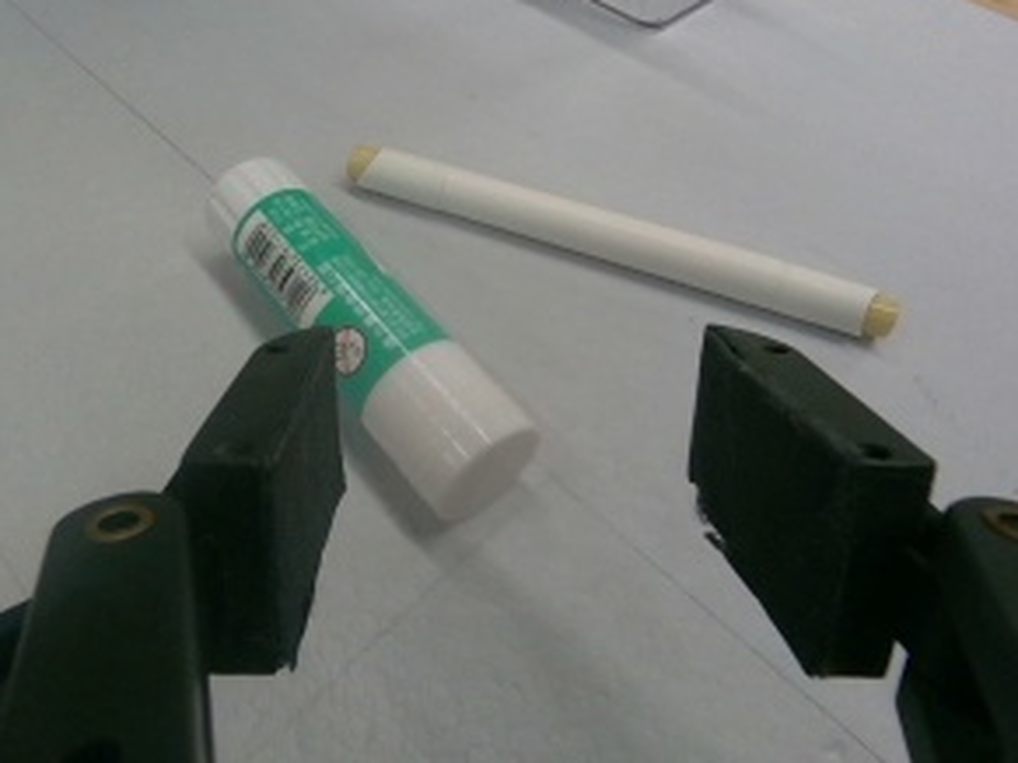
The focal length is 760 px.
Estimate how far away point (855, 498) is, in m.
0.069
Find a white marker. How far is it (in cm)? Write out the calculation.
Location: (617, 239)
Edge pixels: (350, 159), (893, 320)
Size in pixels = √((893 - 350)² + (320 - 159)²) = 566 px
Actual size ≈ 14.5 cm
Distance = focal length × actual size / size in pixels = 760 × 14.5 / 566 = 19.5 cm
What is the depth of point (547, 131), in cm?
23.9
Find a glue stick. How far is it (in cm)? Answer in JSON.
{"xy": [442, 421], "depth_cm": 14.1}
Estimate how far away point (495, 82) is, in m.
0.255
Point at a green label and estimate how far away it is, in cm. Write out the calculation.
Location: (313, 271)
Edge pixels: (292, 320), (366, 256)
Size in pixels = √((366 - 292)² + (320 - 256)²) = 98 px
Actual size ≈ 2.1 cm
Distance = focal length × actual size / size in pixels = 760 × 2.1 / 98 = 16.3 cm
